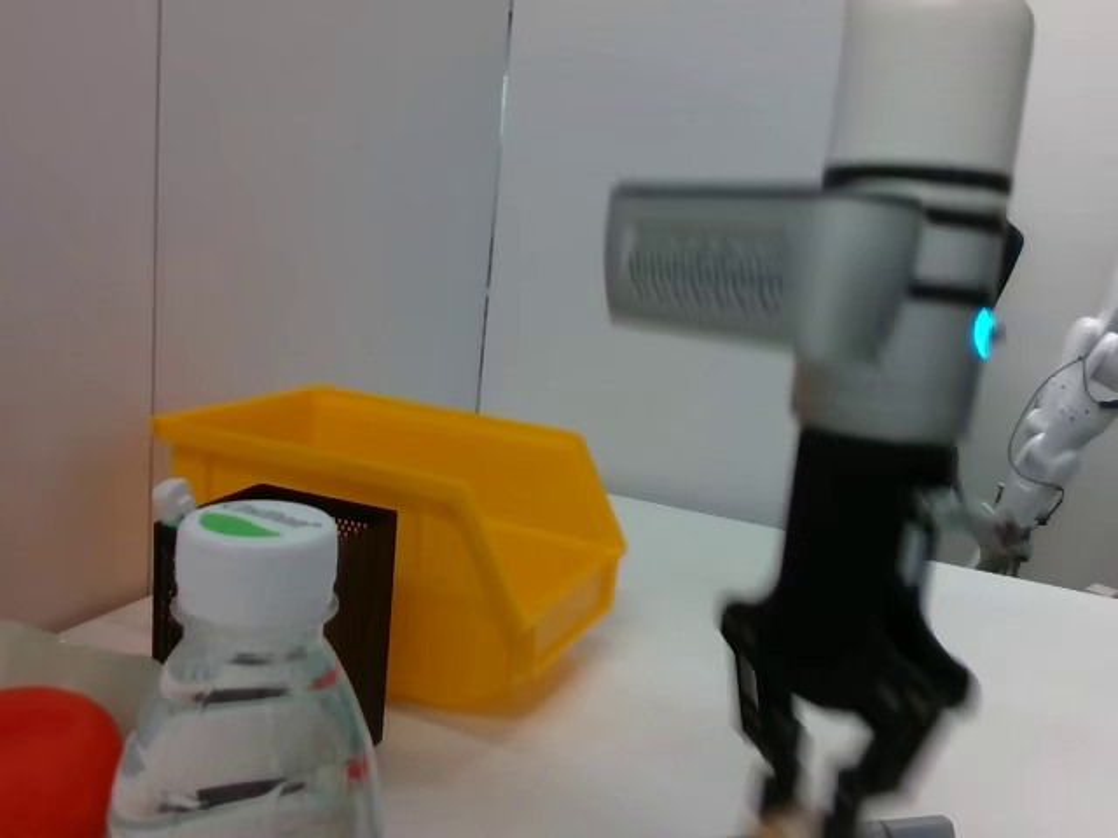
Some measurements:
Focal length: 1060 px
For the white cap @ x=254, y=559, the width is 0.031 m.
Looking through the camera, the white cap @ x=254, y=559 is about 0.209 m away.
